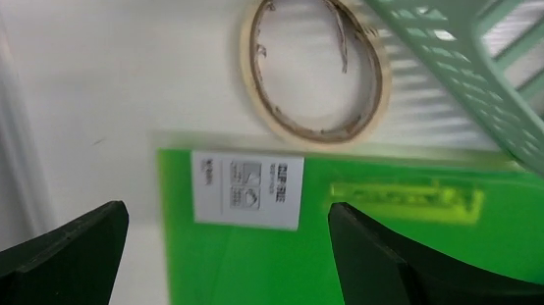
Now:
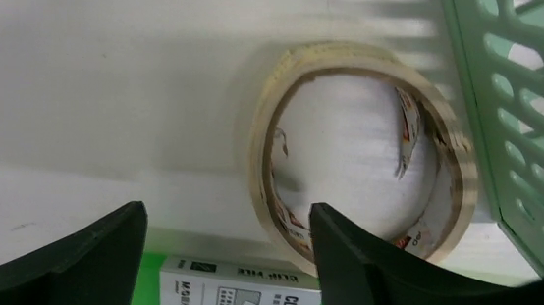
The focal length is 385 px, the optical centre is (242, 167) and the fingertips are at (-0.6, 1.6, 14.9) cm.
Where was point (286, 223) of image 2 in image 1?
[272, 108]
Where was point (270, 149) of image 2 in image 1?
[254, 50]
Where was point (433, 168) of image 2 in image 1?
[365, 61]
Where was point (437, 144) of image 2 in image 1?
[359, 37]
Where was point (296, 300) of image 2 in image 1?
[286, 167]
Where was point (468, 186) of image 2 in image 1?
[383, 62]
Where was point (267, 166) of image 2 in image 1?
[253, 60]
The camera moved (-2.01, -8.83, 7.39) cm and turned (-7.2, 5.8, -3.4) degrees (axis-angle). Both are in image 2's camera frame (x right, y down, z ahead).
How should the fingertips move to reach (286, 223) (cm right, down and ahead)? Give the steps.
In image 1: (272, 108)
Lens distortion: small
Corrected for the turn = (272, 108) rotated by (7.2, -5.8, 3.4) degrees = (238, 58)
Shift in y = 58 - 223 = -165 px
Pixels from centre = 58 - 167 = -109 px
Depth = (focal length * move down - pixels from centre * move ahead) / shift = (385 * (-8.83) - (-109) * 7.39) / (-165) = (-3399.55 - (-805.51)) / (-165) = -2594.04 / (-165) = 15.7 cm
Right of the camera = (x - centre x) * depth / focal length = (286 - 242) * 15.7 / 385 = 1.8 cm
Down from the camera = (y - centre y) * depth / focal length = (223 - 167) * 15.7 / 385 = 2.3 cm
From the fingertips = (right, down, depth) - fingertips = (1.8, 2.3, 15.7) - (-0.6, 1.6, 14.9) = (2.4, 0.7, 0.8) cm
Between the fingers? maybe
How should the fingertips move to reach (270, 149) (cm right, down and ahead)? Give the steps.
In image 1: (254, 50)
Lens distortion: small
Corrected for the turn = (254, 50) rotated by (7.2, -5.8, 3.4) degrees = (223, -6)
Shift in y = -6 - 149 = -155 px
Pixels from centre = -6 - 167 = -173 px
Depth = (focal length * move down - pixels from centre * move ahead) / shift = (385 * (-8.83) - (-173) * 7.39) / (-155) = (-3399.55 - (-1278.47)) / (-155) = -2121.08 / (-155) = 13.7 cm
Right of the camera = (x - centre x) * depth / focal length = (270 - 242) * 13.7 / 385 = 1.0 cm
Down from the camera = (y - centre y) * depth / focal length = (149 - 167) * 13.7 / 385 = -0.6 cm
From the fingertips = (right, down, depth) - fingertips = (1.0, -0.6, 13.7) - (-0.6, 1.6, 14.9) = (1.6, -2.2, -1.2) cm
Between the fingers? no
